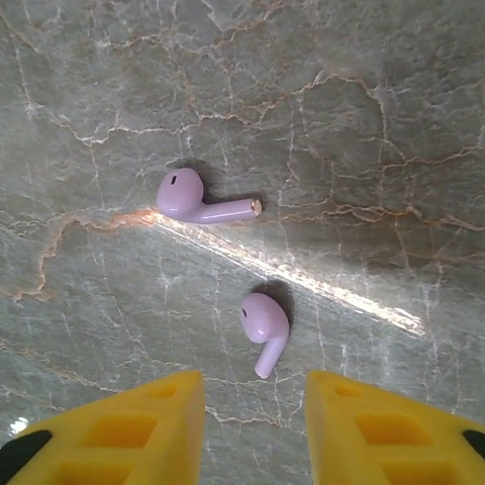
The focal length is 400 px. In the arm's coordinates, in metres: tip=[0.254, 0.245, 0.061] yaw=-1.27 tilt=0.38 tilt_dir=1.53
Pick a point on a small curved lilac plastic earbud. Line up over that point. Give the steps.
Small curved lilac plastic earbud: pixel (264, 318)
Where the gripper would land: (300, 306)
Gap right in the picture ≈ -0.009 m
Gap up in the picture ≈ -0.002 m
Picture right, in the arm's axes = (cos(yaw), sin(yaw)) = (cos(-1.27), sin(-1.27)) = (0.296, -0.955)
Picture up, in the arm's axes = (-sin(yaw), cos(yaw)) = (0.955, 0.296)
Move = gap right · picture right + gap up · picture up = -0.009 · (0.296, -0.955) + (-0.002) · (0.955, 0.296) = (-0.005, 0.008) m
New position = tip + move = (0.254, 0.245) + (-0.005, 0.008) = (0.249, 0.253) m
Distance to move = √((-0.005)² + 0.008²) = 0.009 m
Lined up before moving (within 0.02 m)? 0.009 < 0.02, so yes
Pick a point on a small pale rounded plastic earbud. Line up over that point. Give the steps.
Small pale rounded plastic earbud: pixel (179, 201)
Where the gripper would land: (300, 306)
Gap right in the picture ≈ -0.036 m
Gap up in the picture ≈ 0.035 m
Picture right, in the arm's axes = (cos(yaw), sin(yaw)) = (cos(-1.27), sin(-1.27)) = (0.296, -0.955)
Picture up, in the arm's axes = (-sin(yaw), cos(yaw)) = (0.955, 0.296)
Move = gap right · picture right + gap up · picture up = -0.036 · (0.296, -0.955) + 0.035 · (0.955, 0.296) = (0.023, 0.045) m
New position = tip + move = (0.254, 0.245) + (0.023, 0.045) = (0.277, 0.290) m
Distance to move = √(0.023² + 0.045²) = 0.051 m
Lined up before moving (within 0.02 m)? 0.051 ≥ 0.02, so no
